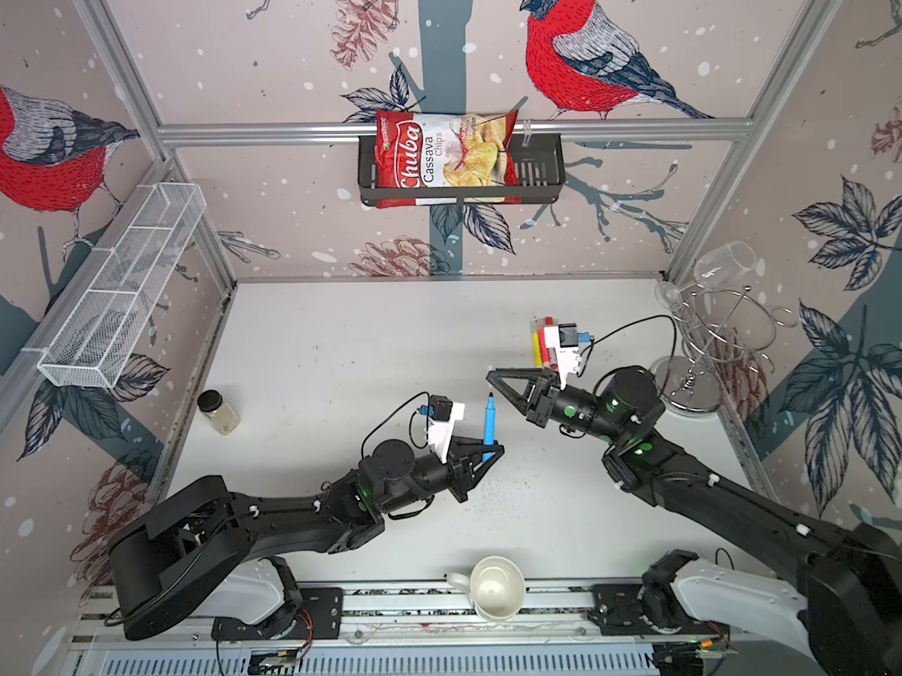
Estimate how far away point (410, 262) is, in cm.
124.8
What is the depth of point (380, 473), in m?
0.598
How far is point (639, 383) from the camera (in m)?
0.597
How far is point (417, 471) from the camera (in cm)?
67.4
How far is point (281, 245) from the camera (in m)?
1.202
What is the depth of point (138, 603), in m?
0.418
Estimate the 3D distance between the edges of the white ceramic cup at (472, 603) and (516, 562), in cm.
11.4
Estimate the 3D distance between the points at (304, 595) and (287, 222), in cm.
79.8
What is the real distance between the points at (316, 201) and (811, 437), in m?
1.087
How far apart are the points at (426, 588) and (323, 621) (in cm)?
17.2
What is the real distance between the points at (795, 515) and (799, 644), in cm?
13.0
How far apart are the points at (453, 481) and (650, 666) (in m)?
0.418
